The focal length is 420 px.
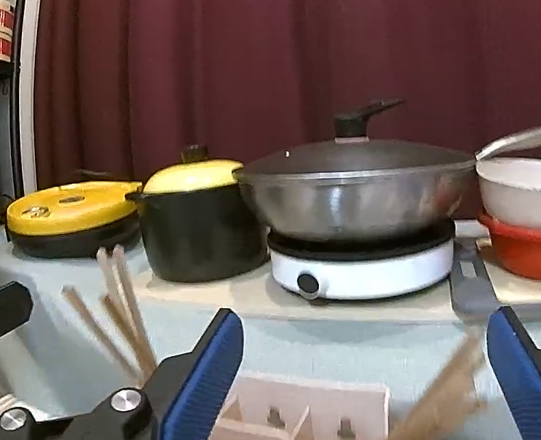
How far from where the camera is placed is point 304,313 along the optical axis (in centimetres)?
50.9

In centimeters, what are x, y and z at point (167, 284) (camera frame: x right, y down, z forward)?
(-16.6, 10.1, 65.4)

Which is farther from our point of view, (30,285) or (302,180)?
(30,285)

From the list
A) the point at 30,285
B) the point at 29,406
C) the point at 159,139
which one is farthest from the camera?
the point at 159,139

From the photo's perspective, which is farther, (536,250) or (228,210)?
(228,210)

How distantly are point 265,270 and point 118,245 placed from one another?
0.315 m

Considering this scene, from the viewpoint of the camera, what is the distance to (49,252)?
0.704 metres

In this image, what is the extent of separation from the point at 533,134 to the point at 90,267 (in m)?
0.771

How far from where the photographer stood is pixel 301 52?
3.051 ft

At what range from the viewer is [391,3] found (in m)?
0.779

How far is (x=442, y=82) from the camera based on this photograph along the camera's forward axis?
0.791 metres

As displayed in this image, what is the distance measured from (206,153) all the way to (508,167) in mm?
474

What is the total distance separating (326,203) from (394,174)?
8.0 centimetres

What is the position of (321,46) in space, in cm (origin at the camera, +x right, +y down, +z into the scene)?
(10.5, -39.4, 90.0)

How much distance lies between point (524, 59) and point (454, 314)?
60.4 cm

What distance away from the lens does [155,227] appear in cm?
64.2

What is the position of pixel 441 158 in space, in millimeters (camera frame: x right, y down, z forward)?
(196, -71, 454)

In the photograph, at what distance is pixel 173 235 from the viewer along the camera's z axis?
0.631 meters

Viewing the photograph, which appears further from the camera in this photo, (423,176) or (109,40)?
(109,40)

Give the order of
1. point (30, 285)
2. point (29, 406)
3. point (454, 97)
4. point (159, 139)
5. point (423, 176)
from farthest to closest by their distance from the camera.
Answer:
point (159, 139), point (454, 97), point (30, 285), point (29, 406), point (423, 176)

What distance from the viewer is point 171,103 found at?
1.044m

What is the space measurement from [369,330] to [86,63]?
1.094 metres

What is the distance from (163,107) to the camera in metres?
1.047
